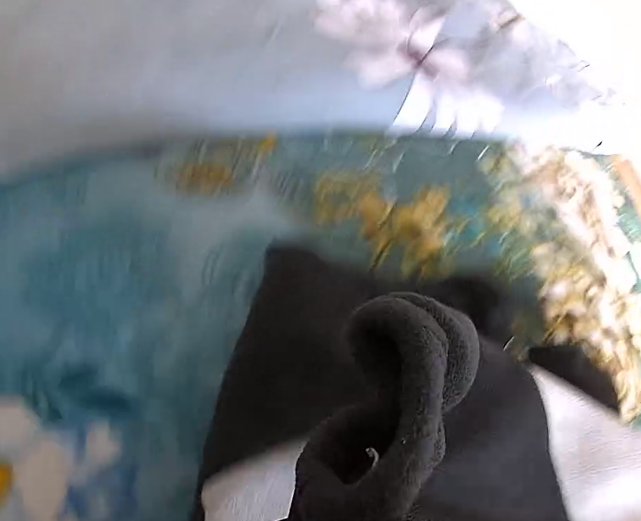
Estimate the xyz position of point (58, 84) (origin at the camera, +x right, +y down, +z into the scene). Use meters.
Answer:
(-0.171, -0.130, 0.235)

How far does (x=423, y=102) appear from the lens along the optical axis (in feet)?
1.277

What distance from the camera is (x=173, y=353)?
0.202 metres

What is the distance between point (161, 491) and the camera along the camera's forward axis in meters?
0.167

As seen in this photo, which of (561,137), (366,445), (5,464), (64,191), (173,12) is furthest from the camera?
(561,137)

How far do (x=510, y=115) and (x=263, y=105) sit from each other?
1.038 ft

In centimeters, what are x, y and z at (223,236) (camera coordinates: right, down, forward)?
(-5.6, -1.5, 24.6)

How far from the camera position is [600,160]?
705 millimetres

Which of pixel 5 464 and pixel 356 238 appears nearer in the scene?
pixel 5 464

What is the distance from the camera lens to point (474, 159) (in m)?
0.421

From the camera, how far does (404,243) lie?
1.027 ft

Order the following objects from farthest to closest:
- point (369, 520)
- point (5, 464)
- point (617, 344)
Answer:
point (617, 344), point (5, 464), point (369, 520)

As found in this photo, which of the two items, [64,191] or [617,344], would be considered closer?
[64,191]

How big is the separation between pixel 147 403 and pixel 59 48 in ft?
0.818

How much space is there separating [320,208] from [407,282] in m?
0.078

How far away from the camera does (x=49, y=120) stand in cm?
22.7

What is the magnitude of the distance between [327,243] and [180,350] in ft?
0.387

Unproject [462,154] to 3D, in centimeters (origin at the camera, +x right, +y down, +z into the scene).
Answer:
(13.9, -11.2, 41.3)

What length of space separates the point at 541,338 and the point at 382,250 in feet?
0.586

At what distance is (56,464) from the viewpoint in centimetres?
15.1

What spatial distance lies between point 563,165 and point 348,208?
444 mm

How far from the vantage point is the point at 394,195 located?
33.1 cm
